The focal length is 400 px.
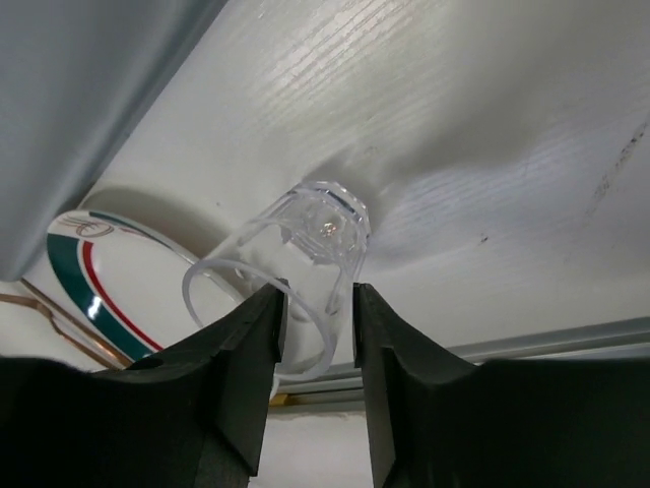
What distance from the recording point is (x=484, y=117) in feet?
0.461

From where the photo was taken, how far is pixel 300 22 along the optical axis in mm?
145

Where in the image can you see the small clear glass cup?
(323, 229)

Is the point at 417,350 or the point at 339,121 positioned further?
the point at 339,121

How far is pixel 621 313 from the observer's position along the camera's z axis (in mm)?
168

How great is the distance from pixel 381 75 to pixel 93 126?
16.3cm

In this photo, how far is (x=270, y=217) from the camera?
6.33 inches

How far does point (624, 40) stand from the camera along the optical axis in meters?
0.113

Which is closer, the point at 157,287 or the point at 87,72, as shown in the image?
the point at 87,72

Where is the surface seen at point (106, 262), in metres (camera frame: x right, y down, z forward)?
(-0.177, 0.017, 0.307)

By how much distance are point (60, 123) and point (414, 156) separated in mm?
200

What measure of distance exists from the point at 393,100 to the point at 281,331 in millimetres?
96

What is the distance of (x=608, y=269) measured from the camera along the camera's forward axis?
0.158 metres

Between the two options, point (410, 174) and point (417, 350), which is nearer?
point (417, 350)

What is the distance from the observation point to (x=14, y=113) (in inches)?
9.22

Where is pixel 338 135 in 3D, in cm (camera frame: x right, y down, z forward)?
(0.2, -4.4, 16.7)

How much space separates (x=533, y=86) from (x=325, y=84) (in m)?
0.074

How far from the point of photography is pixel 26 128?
23.9 cm
